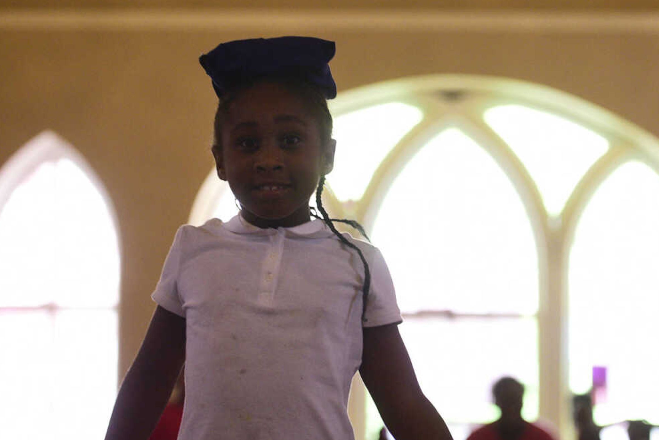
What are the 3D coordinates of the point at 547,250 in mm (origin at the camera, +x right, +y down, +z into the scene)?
(1277, 181, 7644)

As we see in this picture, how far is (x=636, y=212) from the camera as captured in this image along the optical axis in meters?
7.77

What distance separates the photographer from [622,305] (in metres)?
7.65

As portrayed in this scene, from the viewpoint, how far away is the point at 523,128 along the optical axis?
788 centimetres

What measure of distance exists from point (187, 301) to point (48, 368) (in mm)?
6365

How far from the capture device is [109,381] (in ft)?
25.3

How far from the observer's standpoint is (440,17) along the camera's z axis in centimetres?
743

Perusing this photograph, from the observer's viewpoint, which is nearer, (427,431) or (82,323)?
(427,431)

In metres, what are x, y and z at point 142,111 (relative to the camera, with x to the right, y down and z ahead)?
(-1.08, -0.63, 7.55)

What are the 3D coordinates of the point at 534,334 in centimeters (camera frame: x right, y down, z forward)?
(121, 67, 769)

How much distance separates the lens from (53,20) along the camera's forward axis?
297 inches

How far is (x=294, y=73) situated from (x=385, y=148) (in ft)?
20.5

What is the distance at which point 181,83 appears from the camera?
753 centimetres

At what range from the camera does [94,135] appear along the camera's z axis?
7557 millimetres

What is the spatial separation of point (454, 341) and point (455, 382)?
0.24 meters

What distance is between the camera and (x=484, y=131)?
7740 mm

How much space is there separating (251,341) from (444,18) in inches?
237

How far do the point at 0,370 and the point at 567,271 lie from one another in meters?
3.41

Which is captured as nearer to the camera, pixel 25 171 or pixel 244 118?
pixel 244 118

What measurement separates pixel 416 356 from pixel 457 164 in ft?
3.85

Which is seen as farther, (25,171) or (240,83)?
(25,171)
